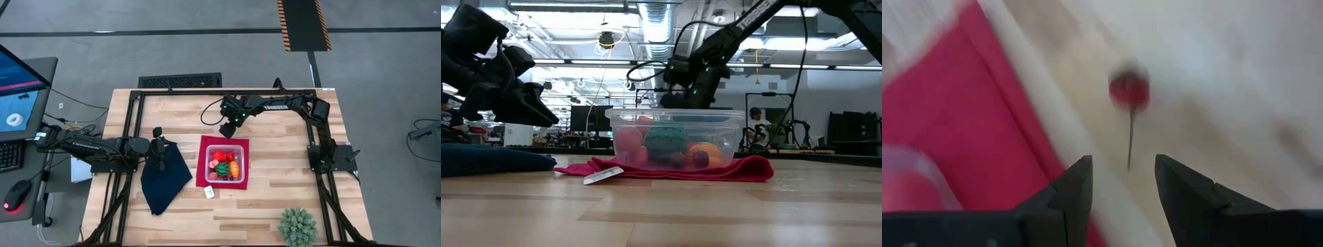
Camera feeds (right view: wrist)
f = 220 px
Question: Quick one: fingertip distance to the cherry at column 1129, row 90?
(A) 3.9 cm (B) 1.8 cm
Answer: A

